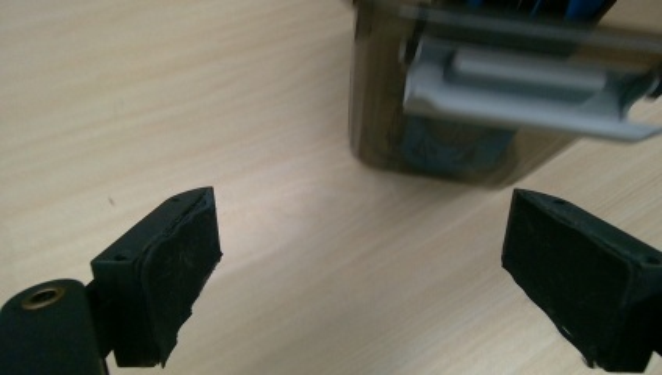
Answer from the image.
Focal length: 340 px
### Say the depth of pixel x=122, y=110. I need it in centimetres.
23.6 cm

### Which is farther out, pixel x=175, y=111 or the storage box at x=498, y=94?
Pixel x=175, y=111

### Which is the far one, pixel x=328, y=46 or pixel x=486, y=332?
Pixel x=328, y=46

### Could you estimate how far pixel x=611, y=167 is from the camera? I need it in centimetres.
24.3 cm

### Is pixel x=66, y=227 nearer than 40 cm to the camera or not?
Yes

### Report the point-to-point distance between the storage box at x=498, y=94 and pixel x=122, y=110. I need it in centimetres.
23.6 cm

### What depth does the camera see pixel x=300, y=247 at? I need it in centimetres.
19.6 cm

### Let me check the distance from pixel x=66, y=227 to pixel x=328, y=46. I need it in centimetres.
22.6 cm

